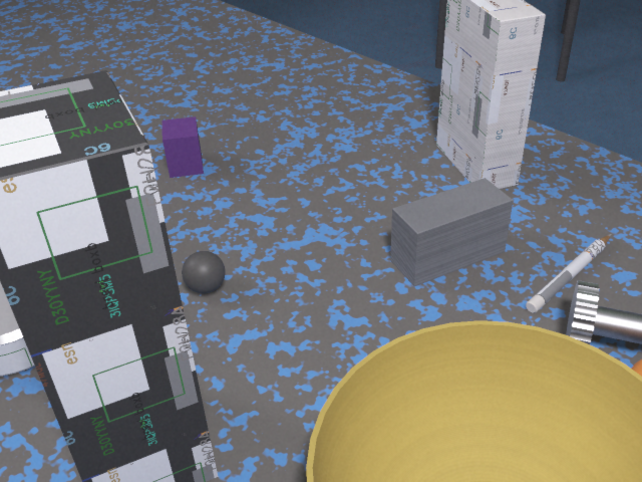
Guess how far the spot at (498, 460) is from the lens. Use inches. 16.2
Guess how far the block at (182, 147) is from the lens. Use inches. 25.7
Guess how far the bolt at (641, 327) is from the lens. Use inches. 18.0
